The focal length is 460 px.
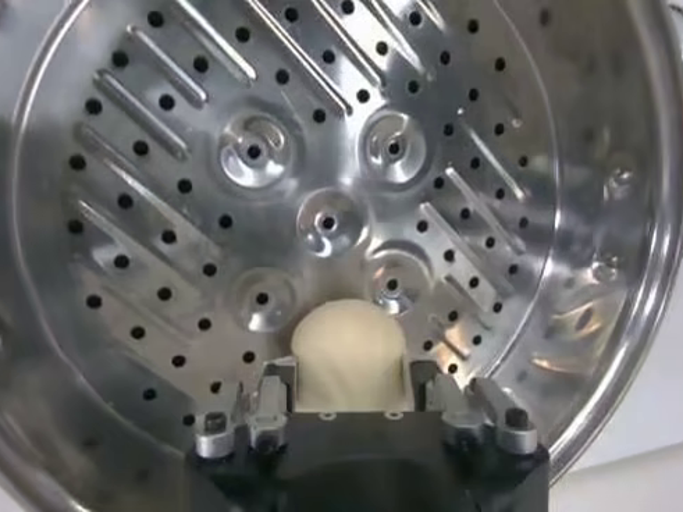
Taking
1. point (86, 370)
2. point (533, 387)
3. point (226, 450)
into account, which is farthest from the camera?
point (533, 387)

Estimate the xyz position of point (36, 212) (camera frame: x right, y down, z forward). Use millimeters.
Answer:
(-127, -18, 186)

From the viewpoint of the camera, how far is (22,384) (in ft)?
0.555

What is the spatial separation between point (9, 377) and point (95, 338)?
46mm

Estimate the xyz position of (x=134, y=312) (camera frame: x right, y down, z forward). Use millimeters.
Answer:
(-98, 27, 213)

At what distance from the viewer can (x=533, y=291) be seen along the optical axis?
281 mm

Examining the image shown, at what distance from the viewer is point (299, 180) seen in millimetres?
224

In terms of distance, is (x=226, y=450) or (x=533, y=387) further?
(x=533, y=387)

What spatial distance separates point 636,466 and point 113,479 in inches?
23.93

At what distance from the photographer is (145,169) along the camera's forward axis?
0.201m

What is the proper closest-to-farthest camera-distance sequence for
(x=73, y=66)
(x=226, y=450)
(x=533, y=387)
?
(x=226, y=450)
(x=73, y=66)
(x=533, y=387)

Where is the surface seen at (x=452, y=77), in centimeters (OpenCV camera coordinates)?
(5.7, -9.2, 24.0)

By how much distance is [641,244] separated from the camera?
22.2 centimetres

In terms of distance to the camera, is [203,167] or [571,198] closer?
[203,167]

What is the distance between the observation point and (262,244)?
8.86 inches

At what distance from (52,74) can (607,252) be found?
0.885 ft

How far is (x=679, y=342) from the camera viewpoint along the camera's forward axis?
21.55 inches

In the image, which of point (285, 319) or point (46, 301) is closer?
point (46, 301)

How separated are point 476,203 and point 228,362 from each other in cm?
15.9

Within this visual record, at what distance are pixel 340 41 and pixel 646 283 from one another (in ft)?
0.600

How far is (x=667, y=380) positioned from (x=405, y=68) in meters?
0.539

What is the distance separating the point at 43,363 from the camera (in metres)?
0.186

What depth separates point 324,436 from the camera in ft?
0.491
